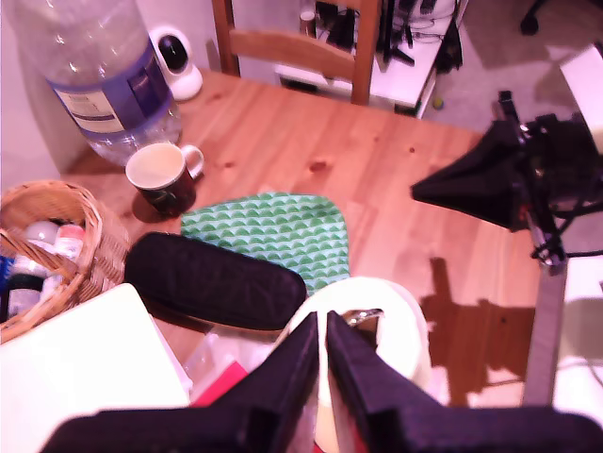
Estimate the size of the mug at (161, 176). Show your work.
Physical span ≈ 9.3 cm
Opposite edges: (154, 206), (170, 143)
Apparent span = √((170 - 154)² + (206 - 143)²) = 65 px
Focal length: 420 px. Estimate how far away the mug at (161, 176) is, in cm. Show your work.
Depth = focal length · physical span / apparent span = 420 · 9.3 / 65 = 60.1 cm
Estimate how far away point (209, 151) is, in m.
0.71
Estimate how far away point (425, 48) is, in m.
1.34
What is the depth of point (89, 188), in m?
0.69
